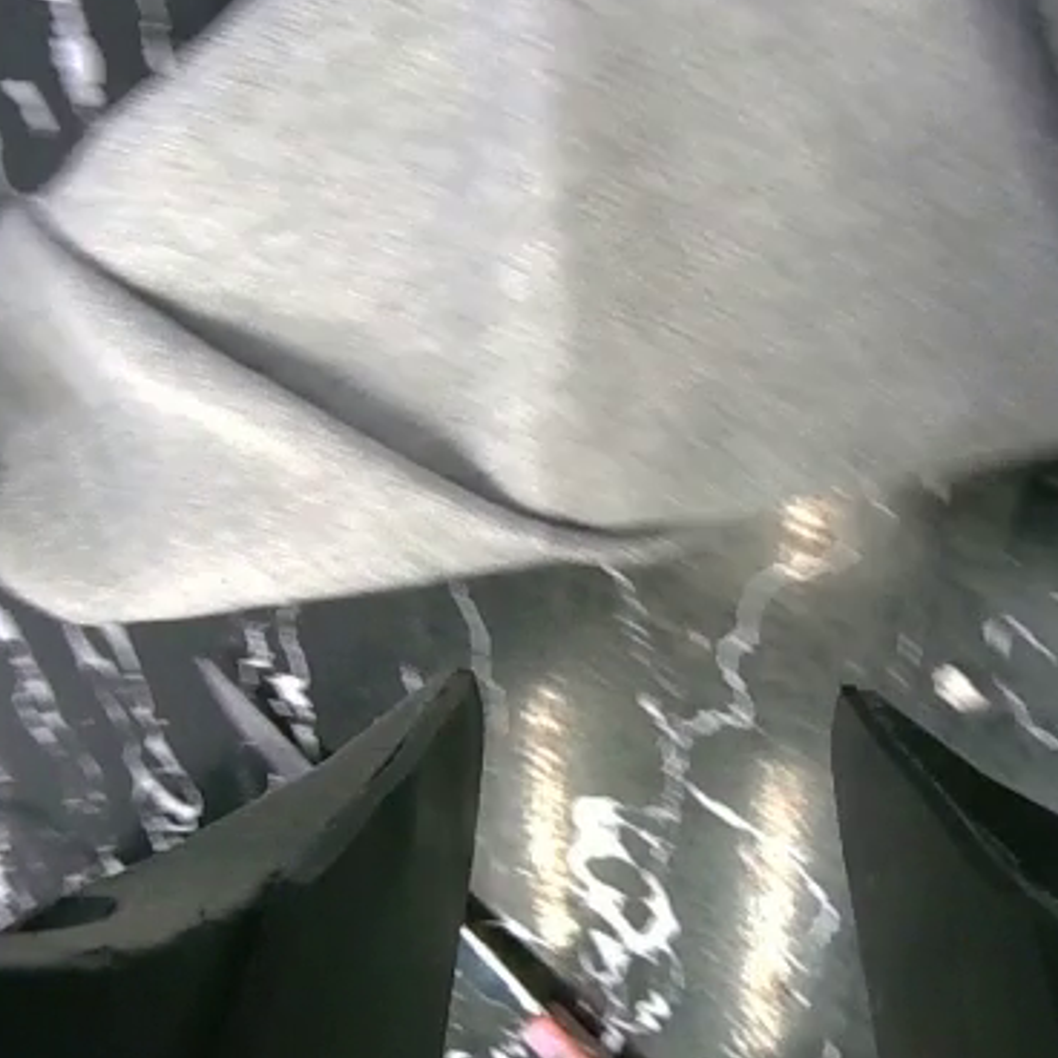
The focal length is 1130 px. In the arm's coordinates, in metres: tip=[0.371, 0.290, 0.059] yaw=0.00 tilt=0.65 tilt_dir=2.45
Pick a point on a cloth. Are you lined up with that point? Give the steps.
Cloth: pixel (599, 208)
Going straight down, the gripper lands at: (793, 566)
Error right in the picture ≈ -0.023 m
Error up in the picture ≈ 0.059 m
Picture right, in the arm's axes = (cos(yaw), sin(yaw)) = (cos(0.00), sin(0.00)) = (1.000, 0.000)
Picture up, in the arm's axes = (-sin(yaw), cos(yaw)) = (0.000, 1.000)
Move = error right · picture right + error up · picture up = -0.023 · (1.000, 0.000) + 0.059 · (0.000, 1.000) = (-0.023, 0.059) m
Goal = tip + move = (0.371, 0.290) + (-0.023, 0.059) = (0.348, 0.349) m
Distance to move = √((-0.023)² + 0.059²) = 0.063 m
Lined up (within 0.02 m)? 0.063 ≥ 0.02, so no
